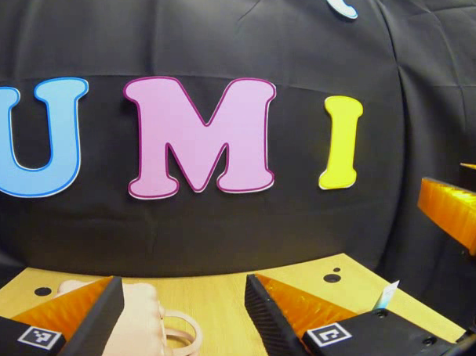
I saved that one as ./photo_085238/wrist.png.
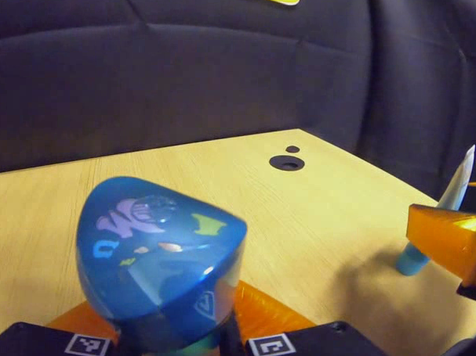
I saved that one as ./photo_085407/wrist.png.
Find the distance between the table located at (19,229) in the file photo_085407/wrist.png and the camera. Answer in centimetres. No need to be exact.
20 cm, roughly.
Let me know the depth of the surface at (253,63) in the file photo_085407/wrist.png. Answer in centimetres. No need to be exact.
Approximately 38 cm.
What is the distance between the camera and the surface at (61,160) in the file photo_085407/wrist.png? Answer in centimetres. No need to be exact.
The surface at (61,160) in the file photo_085407/wrist.png sits about 32 cm away.
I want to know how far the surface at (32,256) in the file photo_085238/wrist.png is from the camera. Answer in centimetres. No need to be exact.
The camera is 54 cm from the surface at (32,256) in the file photo_085238/wrist.png.
